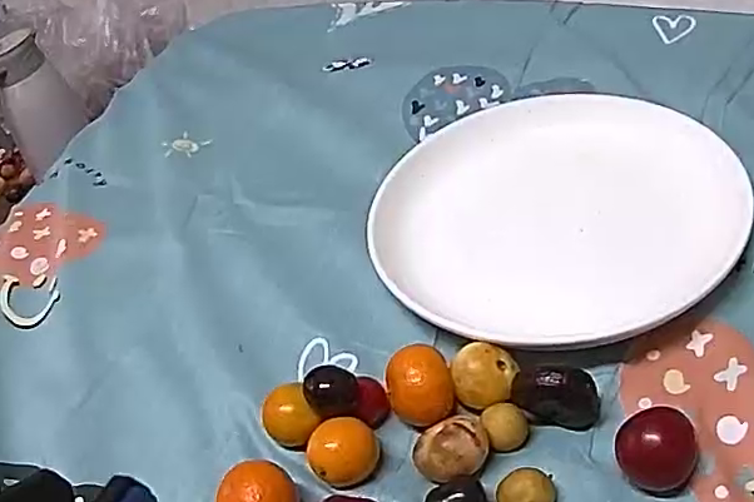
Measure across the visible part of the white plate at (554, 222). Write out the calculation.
True size: about 25.8 cm
Opposite edges: (368, 220), (752, 220)
Apparent size = 752 - 368 = 384 px
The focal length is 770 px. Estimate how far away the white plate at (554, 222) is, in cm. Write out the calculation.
Distance from the camera = focal length * true size / apparent size = 770 * 25.8 / 384 = 51.7 cm
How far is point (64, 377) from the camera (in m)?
0.495
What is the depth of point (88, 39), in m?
1.246
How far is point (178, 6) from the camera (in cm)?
142.0
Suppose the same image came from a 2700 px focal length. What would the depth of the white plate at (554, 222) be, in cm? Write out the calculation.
Distance from the camera = focal length * true size / apparent size = 2700 * 25.8 / 384 = 181.4 cm
